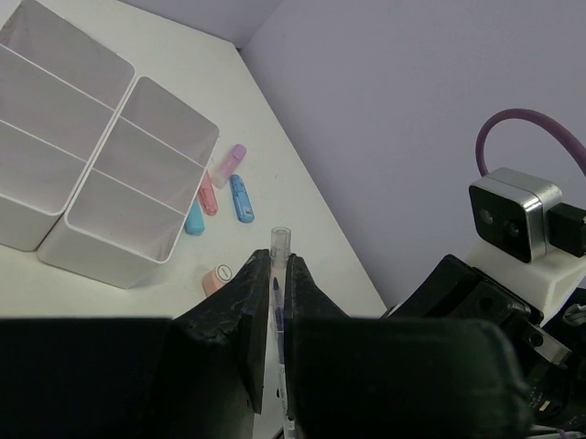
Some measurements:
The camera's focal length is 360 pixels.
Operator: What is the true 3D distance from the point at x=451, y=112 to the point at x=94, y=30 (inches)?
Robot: 23.7 inches
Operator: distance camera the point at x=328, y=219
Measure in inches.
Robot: 29.5 inches
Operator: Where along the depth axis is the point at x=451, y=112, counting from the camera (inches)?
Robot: 25.7 inches
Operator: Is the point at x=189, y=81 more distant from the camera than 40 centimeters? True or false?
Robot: True
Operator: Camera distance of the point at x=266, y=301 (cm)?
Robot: 10.7 centimeters
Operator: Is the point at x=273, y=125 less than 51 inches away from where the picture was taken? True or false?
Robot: True
